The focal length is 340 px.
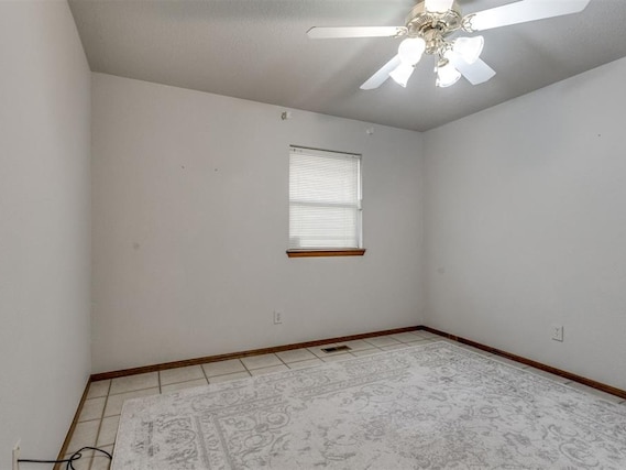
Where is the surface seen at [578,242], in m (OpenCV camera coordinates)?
(2.07, 0.06, 2.61)

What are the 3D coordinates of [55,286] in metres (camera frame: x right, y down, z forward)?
(-1.25, 0.25, 1.68)

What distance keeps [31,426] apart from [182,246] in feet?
5.75

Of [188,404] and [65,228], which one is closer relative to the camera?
[65,228]

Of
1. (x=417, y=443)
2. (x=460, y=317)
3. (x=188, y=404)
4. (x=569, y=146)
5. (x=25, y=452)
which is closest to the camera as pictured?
(x=25, y=452)

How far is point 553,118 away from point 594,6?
1.09 m

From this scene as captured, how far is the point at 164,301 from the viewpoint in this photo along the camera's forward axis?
287cm

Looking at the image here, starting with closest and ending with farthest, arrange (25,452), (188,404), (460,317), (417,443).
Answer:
(25,452)
(417,443)
(188,404)
(460,317)

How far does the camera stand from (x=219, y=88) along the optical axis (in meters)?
2.93

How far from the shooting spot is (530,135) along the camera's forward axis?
9.65 ft

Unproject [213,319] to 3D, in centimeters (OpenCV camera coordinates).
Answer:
(-88, 75, 304)

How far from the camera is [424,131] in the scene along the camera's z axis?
13.5ft

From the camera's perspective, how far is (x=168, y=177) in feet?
9.48

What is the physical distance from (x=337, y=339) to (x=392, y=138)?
237 centimetres

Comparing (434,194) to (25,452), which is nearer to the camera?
(25,452)

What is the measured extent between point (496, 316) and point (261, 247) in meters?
2.35

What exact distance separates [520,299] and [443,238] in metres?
1.07

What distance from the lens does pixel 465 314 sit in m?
3.55

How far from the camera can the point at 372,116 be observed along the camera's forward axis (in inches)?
141

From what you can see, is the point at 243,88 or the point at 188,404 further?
the point at 243,88

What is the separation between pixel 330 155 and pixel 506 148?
1704mm

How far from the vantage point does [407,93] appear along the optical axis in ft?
9.80

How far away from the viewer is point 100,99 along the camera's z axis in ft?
8.76
